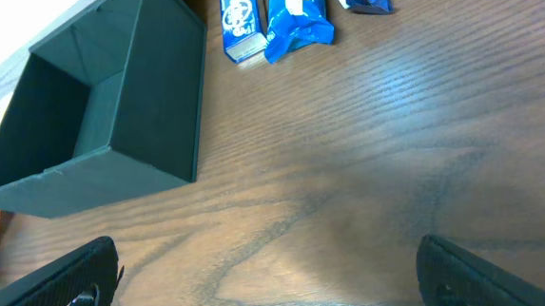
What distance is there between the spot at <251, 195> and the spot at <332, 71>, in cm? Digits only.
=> 10.8
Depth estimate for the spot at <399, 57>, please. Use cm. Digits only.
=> 20.6
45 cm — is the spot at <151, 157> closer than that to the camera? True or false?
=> true
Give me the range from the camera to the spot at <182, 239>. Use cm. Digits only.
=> 23.6
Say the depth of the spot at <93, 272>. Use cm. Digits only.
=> 8.4
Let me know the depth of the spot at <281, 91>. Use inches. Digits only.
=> 9.6
